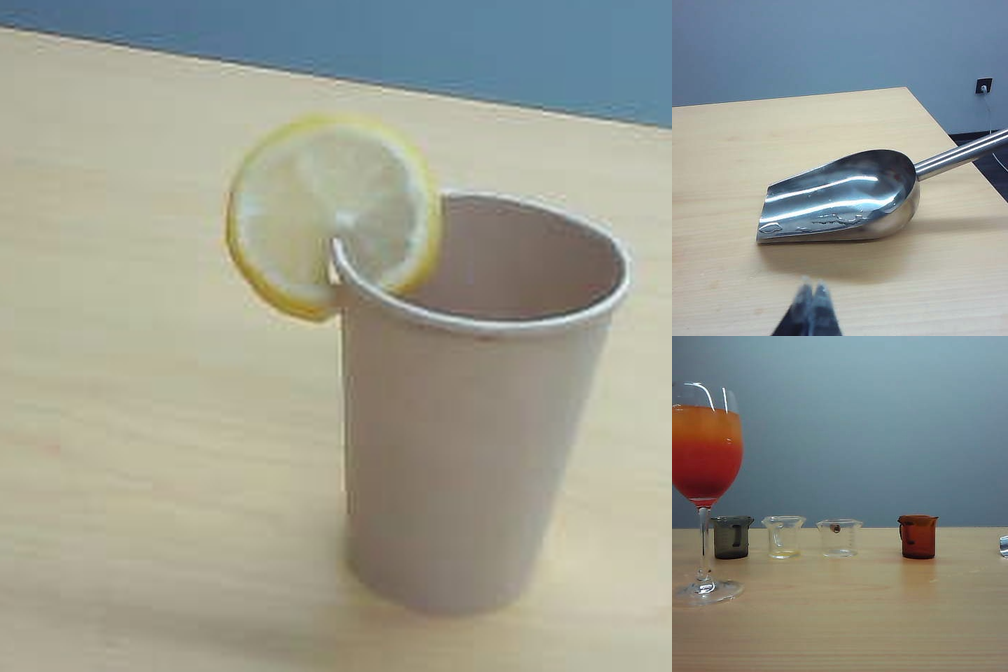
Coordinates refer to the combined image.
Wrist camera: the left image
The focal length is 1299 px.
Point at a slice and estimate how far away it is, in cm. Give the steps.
Position in the image: (334, 214)
Endpoints: (227, 248), (433, 176)
Apparent span = √((433 - 227)² + (248 - 176)²) = 218 px
True span ≈ 5.3 cm
Depth = focal length · true span / apparent span = 1299 · 5.3 / 218 = 31.6 cm
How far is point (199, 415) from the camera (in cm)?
41.0
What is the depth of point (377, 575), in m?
0.340
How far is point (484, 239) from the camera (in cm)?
34.7
